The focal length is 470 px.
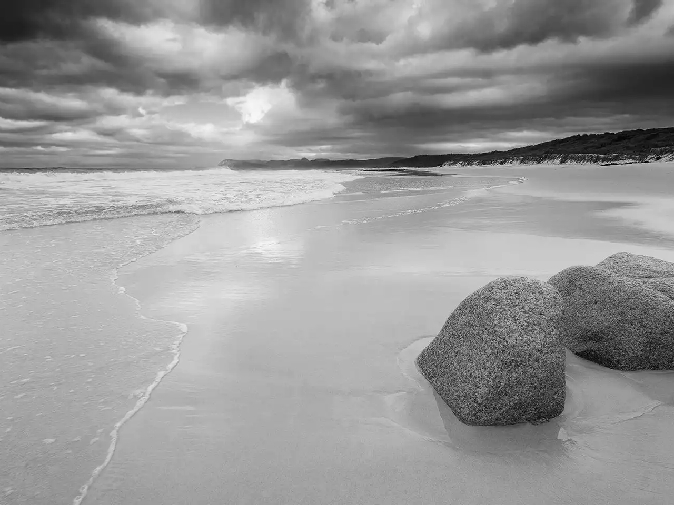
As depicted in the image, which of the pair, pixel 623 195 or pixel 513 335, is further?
pixel 623 195

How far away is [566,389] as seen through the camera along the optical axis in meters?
3.42

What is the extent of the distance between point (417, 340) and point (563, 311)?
146 centimetres

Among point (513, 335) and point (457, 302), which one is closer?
point (513, 335)

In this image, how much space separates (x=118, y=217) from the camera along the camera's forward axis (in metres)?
13.5

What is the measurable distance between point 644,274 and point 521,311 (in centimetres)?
224

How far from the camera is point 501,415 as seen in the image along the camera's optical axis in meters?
2.96

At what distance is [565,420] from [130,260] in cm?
698

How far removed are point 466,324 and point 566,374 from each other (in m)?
1.05

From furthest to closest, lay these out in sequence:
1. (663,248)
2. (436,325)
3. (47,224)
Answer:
1. (47,224)
2. (663,248)
3. (436,325)

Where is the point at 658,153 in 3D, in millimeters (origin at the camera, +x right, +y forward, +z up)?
(42202, 61859, 13047)

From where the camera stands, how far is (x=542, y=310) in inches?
123

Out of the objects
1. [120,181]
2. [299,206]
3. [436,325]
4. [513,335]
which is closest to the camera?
[513,335]

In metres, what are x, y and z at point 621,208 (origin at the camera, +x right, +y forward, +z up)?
(8.68, 14.36, 1.36)

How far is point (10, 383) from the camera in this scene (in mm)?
3563

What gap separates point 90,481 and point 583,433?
2.87m

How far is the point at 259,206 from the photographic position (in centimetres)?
1695

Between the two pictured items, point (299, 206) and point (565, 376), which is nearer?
point (565, 376)

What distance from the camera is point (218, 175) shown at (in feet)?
184

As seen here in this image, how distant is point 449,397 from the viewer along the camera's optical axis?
322 centimetres

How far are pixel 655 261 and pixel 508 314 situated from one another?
2742 millimetres

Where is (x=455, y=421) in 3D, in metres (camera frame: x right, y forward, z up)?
(0.77, 3.07, -1.11)

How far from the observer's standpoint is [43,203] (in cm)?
1568
